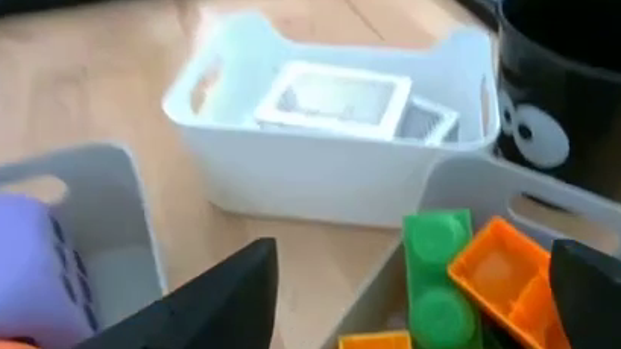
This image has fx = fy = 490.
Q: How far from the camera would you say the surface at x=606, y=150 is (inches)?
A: 10.4 inches
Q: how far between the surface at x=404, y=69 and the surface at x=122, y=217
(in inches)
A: 8.6 inches
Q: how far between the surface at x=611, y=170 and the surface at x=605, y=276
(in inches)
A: 9.3 inches
